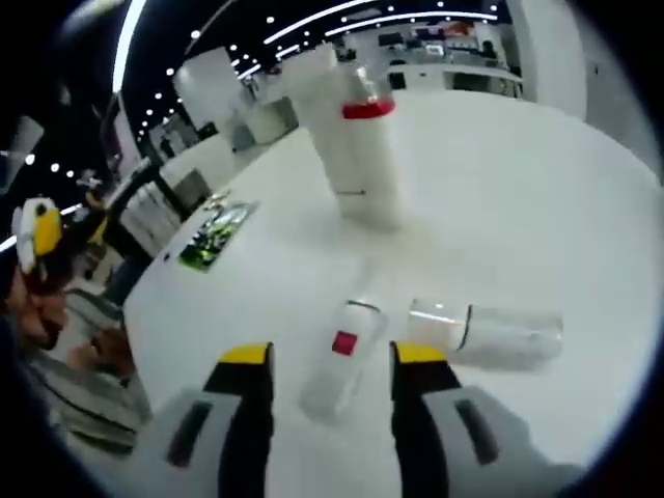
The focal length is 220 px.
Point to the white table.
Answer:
(540, 218)

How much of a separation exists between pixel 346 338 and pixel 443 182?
22.4 cm

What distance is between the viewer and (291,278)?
0.701 feet

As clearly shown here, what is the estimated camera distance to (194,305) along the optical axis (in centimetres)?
23.1

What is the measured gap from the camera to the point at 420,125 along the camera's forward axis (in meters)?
0.385

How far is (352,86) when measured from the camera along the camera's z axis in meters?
0.130

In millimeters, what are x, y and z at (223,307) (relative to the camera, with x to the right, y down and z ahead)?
(-121, 67, 214)

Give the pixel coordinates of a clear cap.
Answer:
[486, 332]

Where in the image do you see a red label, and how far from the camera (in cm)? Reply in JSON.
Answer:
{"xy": [344, 340], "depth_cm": 12.6}

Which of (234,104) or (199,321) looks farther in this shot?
(234,104)

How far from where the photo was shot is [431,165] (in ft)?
0.894

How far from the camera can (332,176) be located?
21.6 centimetres

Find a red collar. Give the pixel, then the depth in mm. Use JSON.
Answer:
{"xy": [369, 108], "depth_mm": 132}

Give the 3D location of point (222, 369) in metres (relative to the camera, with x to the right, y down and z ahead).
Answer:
(-0.046, 0.051, 0.071)

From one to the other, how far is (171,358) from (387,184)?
30.5cm

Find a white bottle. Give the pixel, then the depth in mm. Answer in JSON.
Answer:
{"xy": [324, 114], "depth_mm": 162}

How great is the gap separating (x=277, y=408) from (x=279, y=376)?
0.028m

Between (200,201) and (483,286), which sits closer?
(483,286)

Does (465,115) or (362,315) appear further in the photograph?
(465,115)

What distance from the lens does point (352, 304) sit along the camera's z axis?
5.62 inches

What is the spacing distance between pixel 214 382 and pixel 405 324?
133 millimetres

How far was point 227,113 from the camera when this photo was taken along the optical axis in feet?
10.758
